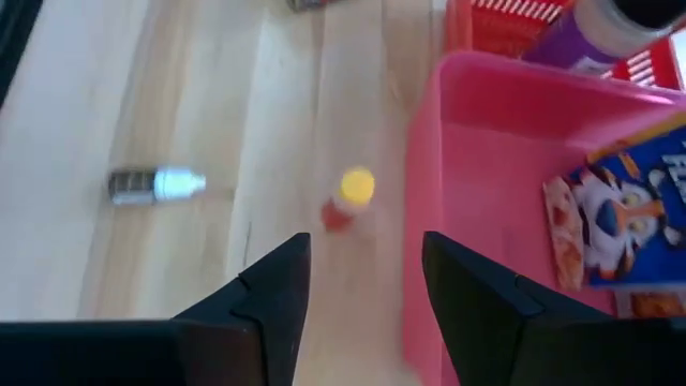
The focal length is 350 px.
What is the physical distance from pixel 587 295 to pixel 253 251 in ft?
0.727

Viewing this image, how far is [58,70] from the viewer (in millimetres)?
219

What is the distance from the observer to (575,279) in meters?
0.216

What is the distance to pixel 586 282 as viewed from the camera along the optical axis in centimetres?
20.7

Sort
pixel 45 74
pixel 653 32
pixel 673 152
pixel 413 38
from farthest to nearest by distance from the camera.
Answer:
pixel 413 38, pixel 45 74, pixel 653 32, pixel 673 152

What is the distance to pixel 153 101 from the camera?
0.223 m

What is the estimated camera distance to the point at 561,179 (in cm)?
23.1

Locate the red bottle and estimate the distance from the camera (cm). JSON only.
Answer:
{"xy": [351, 201], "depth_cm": 16.3}

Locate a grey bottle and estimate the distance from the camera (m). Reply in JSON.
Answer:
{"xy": [155, 186], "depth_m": 0.192}

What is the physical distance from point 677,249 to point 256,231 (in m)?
0.213

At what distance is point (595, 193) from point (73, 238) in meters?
0.301

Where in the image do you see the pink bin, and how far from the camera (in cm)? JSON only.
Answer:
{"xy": [504, 216], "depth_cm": 24.0}

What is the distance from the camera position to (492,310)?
0.068 m

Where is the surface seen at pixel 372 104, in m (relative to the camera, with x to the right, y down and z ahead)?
(0.022, -0.061, 0.249)

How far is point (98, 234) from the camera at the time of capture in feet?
0.640

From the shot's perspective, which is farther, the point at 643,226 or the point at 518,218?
the point at 518,218

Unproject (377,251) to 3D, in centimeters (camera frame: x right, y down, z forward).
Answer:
(2.3, 3.8, 21.9)

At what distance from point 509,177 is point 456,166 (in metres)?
0.041

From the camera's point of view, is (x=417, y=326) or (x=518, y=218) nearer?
(x=417, y=326)

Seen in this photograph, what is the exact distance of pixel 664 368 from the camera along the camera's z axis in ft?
0.123
